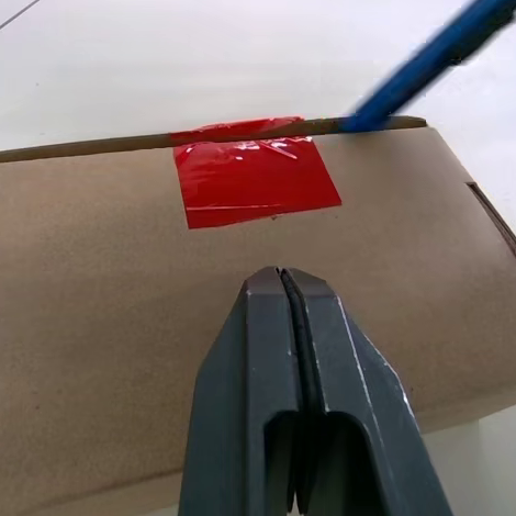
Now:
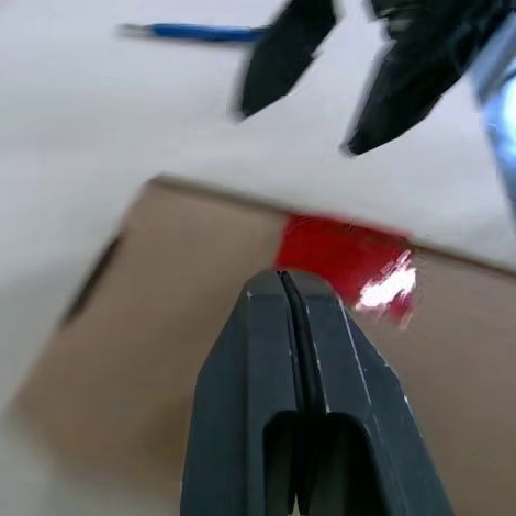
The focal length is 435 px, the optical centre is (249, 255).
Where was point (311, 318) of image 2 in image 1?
on the gripper
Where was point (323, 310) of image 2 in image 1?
on the gripper
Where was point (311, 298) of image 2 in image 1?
on the gripper
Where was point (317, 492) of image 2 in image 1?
on the gripper
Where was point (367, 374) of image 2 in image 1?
on the gripper
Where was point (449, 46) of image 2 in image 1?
moved
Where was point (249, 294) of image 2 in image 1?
on the gripper
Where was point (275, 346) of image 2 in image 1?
on the gripper
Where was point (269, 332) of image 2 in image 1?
on the gripper
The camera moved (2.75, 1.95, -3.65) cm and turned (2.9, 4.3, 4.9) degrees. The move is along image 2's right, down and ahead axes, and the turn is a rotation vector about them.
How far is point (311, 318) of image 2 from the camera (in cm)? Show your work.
In image 1: it moves with the camera, so can't triangulate
Depth ≈ 6.8 cm
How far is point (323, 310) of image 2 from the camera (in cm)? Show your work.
In image 1: it moves with the camera, so can't triangulate
Depth ≈ 7.0 cm
